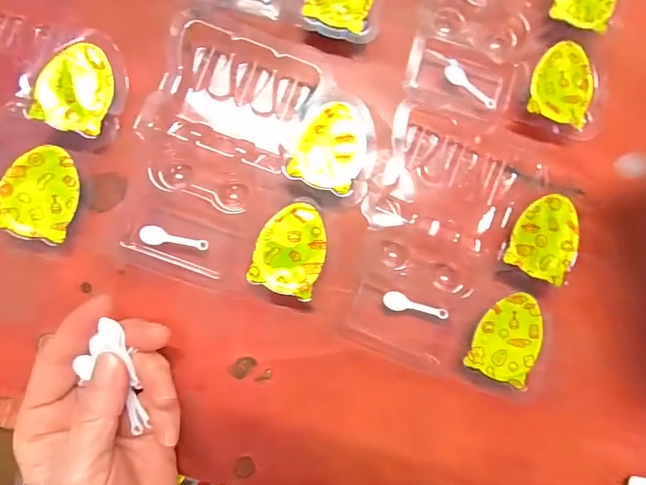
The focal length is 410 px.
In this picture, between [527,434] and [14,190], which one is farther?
[527,434]

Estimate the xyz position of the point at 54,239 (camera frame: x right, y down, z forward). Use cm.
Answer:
(-15.0, -0.2, 22.5)

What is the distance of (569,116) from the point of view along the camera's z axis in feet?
0.87

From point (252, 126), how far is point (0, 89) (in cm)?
14.8

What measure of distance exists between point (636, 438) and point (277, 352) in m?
0.23

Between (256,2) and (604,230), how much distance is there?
26.9cm

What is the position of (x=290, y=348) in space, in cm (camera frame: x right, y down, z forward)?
(-2.0, 6.4, 25.0)

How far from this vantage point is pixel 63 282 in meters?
0.24

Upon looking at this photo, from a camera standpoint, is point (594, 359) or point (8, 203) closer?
point (8, 203)

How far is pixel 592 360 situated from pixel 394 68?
0.23m

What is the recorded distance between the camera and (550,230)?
0.26m

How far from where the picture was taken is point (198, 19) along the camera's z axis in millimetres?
257

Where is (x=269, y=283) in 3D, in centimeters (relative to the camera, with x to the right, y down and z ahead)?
(-3.0, 2.3, 23.4)

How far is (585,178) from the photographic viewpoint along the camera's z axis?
0.28 meters

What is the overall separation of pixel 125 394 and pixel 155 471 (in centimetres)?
4.9

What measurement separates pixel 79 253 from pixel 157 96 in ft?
0.34

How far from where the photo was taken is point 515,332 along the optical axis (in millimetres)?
246

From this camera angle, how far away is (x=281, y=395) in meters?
0.25

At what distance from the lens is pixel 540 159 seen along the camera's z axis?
27.4cm

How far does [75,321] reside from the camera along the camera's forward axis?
196mm

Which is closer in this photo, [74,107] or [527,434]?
[74,107]
